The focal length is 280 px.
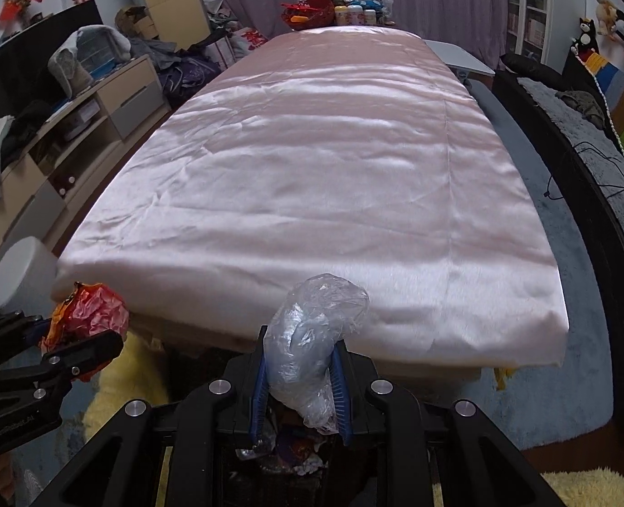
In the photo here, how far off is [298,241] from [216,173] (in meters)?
0.143

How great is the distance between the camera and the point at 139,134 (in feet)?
4.514

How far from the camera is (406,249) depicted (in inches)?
7.65

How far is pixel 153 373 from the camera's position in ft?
1.409

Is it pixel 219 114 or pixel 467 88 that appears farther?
pixel 467 88

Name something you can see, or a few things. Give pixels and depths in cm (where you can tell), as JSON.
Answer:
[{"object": "dark bin", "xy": [280, 472], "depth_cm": 37.8}, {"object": "clear plastic bag", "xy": [312, 354]}]

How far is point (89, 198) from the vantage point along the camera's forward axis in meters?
1.106

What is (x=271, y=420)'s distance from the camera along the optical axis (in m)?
0.440

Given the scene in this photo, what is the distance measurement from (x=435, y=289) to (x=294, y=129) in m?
0.249

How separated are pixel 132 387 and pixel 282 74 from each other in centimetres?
65.2

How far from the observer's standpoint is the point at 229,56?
5.695 ft

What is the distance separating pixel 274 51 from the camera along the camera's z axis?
2.071 ft

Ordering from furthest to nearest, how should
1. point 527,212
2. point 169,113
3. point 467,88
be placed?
point 169,113 > point 467,88 > point 527,212

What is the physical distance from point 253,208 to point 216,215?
36 millimetres

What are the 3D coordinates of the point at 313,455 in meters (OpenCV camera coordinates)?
(0.008, 0.353, 0.397)

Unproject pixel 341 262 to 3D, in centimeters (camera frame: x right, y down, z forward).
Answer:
(2.1, 0.6, 19.4)

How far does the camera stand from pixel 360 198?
0.232m

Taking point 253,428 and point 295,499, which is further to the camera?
point 295,499
